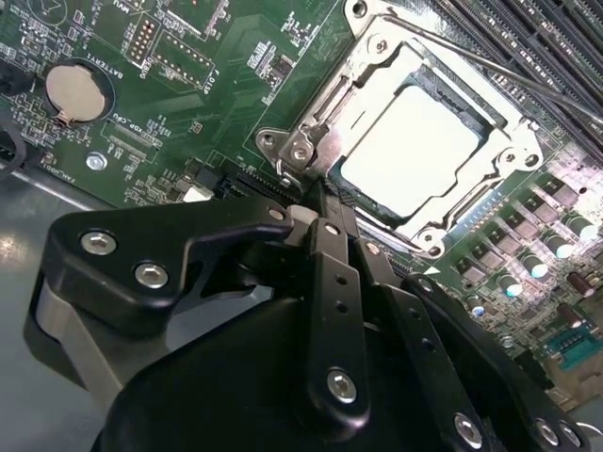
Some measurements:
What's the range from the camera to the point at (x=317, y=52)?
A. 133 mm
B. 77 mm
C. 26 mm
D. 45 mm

A.

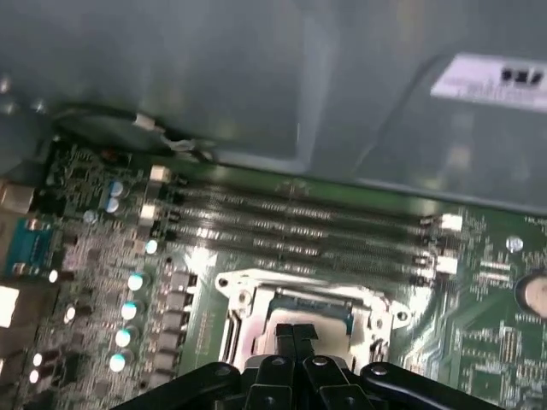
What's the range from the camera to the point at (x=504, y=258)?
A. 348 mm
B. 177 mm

B.

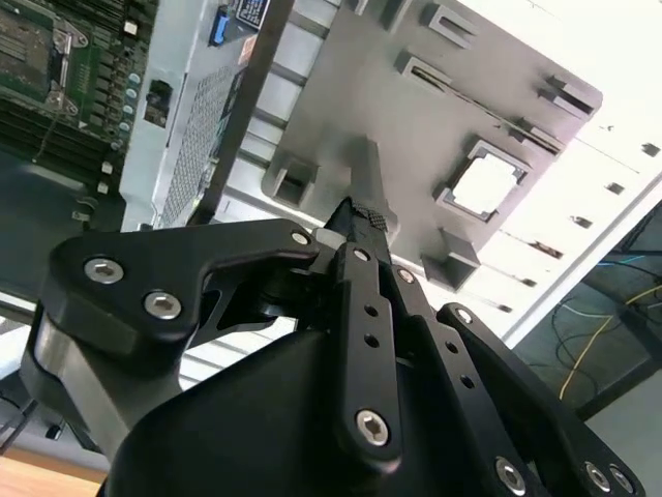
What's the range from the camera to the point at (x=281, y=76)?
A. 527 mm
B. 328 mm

B.

